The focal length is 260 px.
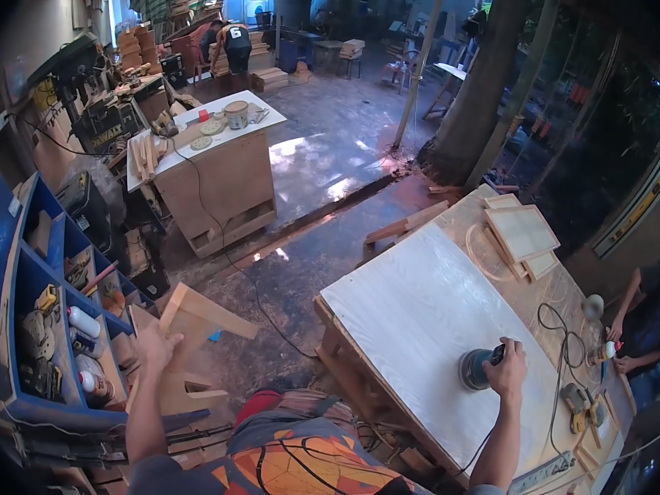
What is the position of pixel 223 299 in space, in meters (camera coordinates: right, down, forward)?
(-0.697, 0.341, 1.534)

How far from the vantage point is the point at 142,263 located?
118.6 cm

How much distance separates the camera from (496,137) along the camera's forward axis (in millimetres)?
1751

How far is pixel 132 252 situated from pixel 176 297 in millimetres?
1125

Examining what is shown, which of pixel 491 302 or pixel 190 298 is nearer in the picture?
pixel 190 298

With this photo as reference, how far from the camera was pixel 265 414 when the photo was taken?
46.9 cm

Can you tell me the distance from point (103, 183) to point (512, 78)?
10.389 feet

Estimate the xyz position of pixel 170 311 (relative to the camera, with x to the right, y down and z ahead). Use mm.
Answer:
(-347, 140, 462)

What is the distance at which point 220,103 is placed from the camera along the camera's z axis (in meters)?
1.26

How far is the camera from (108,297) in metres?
0.86

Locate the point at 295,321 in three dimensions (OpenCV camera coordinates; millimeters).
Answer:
(-215, 459, 1535)

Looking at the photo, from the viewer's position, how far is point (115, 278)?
3.189ft

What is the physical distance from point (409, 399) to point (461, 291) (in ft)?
1.18

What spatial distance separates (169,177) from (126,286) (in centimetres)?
66.2

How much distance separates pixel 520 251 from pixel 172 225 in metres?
2.26

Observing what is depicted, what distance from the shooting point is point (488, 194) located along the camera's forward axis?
101.4 centimetres

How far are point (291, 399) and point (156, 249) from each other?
62.63 inches

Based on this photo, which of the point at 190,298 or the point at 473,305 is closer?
the point at 190,298

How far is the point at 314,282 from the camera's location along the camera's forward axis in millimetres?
1609

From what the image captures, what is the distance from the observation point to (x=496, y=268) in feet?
2.51
